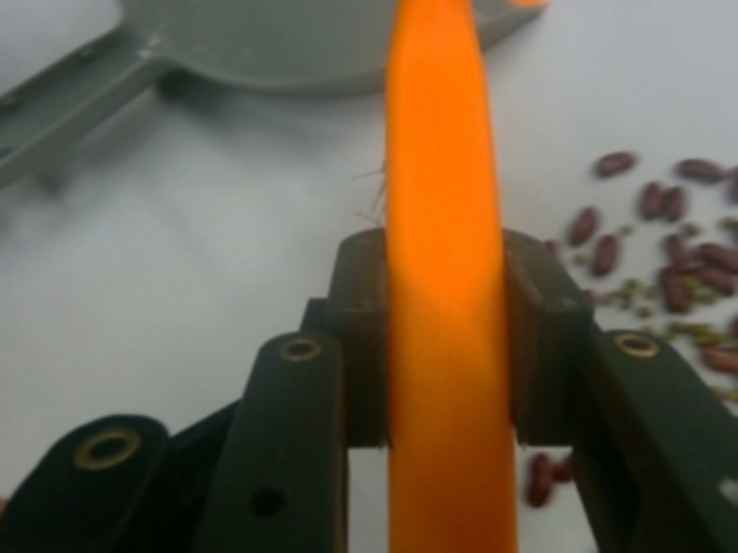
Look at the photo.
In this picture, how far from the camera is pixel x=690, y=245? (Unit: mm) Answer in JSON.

{"answer_mm": 176}

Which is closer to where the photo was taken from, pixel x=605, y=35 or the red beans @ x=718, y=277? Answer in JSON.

{"answer": "red beans @ x=718, y=277"}

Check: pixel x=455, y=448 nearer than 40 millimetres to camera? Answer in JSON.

{"answer": false}

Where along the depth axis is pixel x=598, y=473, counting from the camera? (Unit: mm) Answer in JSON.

{"answer_mm": 69}

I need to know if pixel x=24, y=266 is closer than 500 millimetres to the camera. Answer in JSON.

{"answer": true}

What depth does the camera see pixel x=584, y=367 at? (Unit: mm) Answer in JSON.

{"answer_mm": 73}

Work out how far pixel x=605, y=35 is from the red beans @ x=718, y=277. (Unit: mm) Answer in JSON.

{"answer_mm": 119}

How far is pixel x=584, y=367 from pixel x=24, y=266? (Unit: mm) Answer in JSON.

{"answer_mm": 222}

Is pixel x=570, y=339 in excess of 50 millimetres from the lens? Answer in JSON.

{"answer": true}

